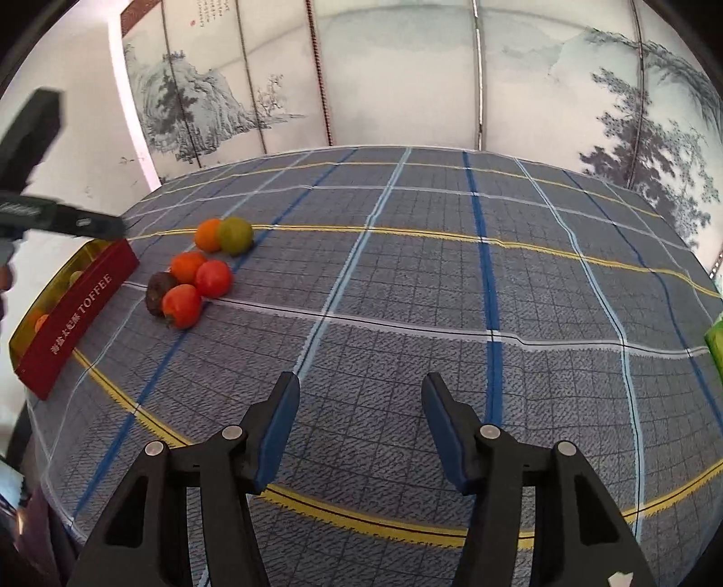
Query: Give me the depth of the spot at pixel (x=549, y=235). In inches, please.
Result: 8.7
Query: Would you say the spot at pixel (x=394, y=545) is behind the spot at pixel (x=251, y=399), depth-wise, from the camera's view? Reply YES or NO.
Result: NO
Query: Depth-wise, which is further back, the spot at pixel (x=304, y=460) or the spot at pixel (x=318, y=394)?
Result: spot at pixel (x=318, y=394)
